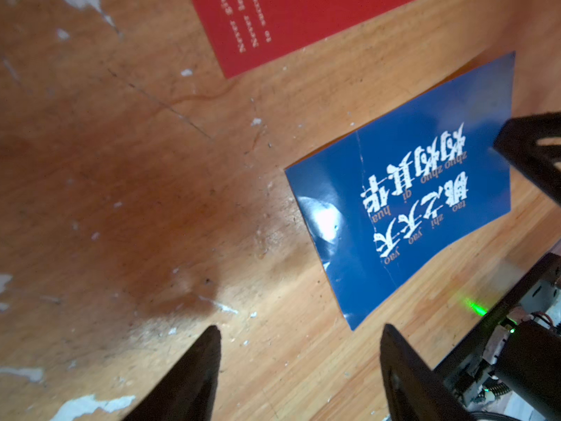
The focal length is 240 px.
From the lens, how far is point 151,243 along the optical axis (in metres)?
0.094

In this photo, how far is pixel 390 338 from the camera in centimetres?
8.4

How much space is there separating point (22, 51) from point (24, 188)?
0.036 meters

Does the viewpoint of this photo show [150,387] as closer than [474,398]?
Yes

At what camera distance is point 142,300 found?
0.323ft

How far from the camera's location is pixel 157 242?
0.309ft

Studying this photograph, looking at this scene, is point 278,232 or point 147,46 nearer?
point 147,46

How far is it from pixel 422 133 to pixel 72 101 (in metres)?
0.149

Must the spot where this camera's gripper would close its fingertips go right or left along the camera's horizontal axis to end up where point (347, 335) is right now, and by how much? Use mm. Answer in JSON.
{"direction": "right", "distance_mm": 36}

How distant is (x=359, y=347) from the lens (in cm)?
15.7

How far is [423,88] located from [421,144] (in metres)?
0.027

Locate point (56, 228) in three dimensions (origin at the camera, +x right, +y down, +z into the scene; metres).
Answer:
(-0.072, 0.005, 0.082)

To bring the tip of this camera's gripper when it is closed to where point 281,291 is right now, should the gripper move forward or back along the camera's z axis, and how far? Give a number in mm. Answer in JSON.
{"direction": "forward", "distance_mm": 26}

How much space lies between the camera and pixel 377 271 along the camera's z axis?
5.58 inches

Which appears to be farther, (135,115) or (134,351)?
(134,351)

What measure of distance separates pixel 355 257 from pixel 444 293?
105 mm

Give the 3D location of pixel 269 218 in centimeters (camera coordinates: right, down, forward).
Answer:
(-0.4, 0.3, 10.8)

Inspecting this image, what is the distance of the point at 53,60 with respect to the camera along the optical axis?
0.232 feet

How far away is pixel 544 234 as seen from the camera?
0.710 ft

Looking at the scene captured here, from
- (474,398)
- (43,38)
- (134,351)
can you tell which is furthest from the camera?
(474,398)

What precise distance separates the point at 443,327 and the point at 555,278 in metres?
0.170

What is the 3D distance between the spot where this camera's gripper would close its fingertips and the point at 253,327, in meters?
0.034

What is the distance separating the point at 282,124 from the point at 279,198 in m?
0.030

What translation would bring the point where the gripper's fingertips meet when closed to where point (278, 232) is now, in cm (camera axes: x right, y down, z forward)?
(-0.8, -3.9, 1.6)

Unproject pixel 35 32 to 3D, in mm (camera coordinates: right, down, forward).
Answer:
(-66, -45, 68)

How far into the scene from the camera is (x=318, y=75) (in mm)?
97

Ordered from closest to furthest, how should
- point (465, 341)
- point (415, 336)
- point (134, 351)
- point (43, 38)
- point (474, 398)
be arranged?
point (43, 38) → point (134, 351) → point (415, 336) → point (465, 341) → point (474, 398)
